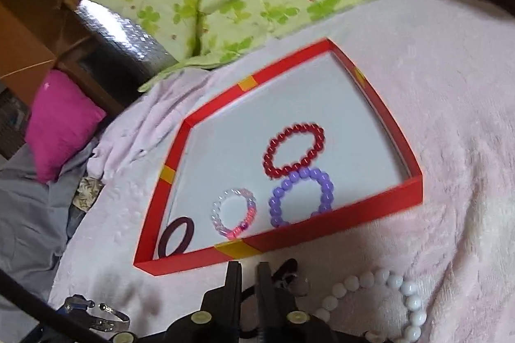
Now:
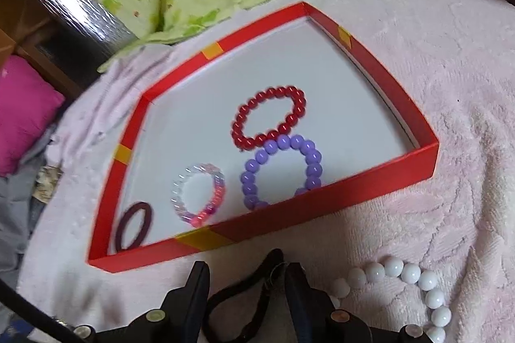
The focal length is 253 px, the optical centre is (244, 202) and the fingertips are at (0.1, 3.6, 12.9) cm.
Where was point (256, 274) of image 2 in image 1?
[273, 279]
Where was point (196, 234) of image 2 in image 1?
[231, 244]
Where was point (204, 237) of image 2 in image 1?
[237, 247]
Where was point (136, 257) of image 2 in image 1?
[177, 262]
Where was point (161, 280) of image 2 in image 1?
[198, 282]
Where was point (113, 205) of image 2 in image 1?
[158, 218]
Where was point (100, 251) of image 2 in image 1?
[145, 256]
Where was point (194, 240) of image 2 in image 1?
[229, 249]
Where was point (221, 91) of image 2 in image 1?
[255, 122]
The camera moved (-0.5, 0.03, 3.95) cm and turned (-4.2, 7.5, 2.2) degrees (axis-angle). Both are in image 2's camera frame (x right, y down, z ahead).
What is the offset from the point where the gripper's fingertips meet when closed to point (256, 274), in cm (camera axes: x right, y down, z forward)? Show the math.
Same point in image 1: (273, 279)
Lens distortion: too large to triangulate
Depth ≈ 13.6 cm
Right of the camera = (x − centre x) × depth / focal length = (256 − 244) × 13.6 / 253 = 0.6 cm
Down from the camera = (y − centre y) × depth / focal length = (274 − 202) × 13.6 / 253 = 3.9 cm
From the fingertips = (right, down, depth) − fingertips = (0.6, 3.9, 13.6) − (0.1, 3.6, 12.9) = (0.5, 0.3, 0.7) cm
Between the fingers? maybe
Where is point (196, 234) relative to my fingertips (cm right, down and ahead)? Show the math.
Same point in image 1: (231, 244)
Lens distortion: small
Corrected for the turn = (231, 244) rotated by (4.2, -7.5, -2.2) degrees = (199, 227)
Parallax in y = 227 − 234 = -7 px, too small to triangulate
Depth ≈ 13.9 cm
Right of the camera = (x − centre x) × depth / focal length = (196 − 244) × 13.9 / 253 = -2.6 cm
Down from the camera = (y − centre y) × depth / focal length = (234 − 202) × 13.9 / 253 = 1.8 cm
From the fingertips = (right, down, depth) − fingertips = (-2.6, 1.8, 13.9) − (0.1, 3.6, 12.9) = (-2.7, -1.8, 1.0) cm
Between the fingers? maybe
